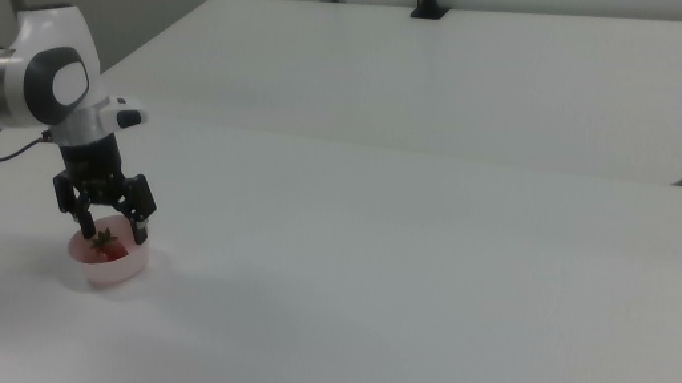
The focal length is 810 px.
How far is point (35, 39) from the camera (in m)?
0.97
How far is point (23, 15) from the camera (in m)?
1.00
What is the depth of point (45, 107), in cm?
95.2
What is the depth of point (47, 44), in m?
0.97
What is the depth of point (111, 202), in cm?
112.6
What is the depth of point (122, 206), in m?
1.13
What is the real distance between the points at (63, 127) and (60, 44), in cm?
11.7
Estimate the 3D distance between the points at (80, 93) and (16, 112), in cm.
8.3
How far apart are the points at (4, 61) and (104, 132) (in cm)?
17.1
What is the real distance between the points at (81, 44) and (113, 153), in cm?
16.0
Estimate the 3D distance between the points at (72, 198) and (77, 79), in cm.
25.6
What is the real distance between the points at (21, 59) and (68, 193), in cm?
27.6
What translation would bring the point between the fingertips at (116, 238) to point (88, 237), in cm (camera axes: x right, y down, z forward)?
-4.3, -0.1, 0.9
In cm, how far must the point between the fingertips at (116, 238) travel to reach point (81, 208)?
6.8
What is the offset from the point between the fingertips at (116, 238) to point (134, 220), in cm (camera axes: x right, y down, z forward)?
3.8, -3.0, -5.1
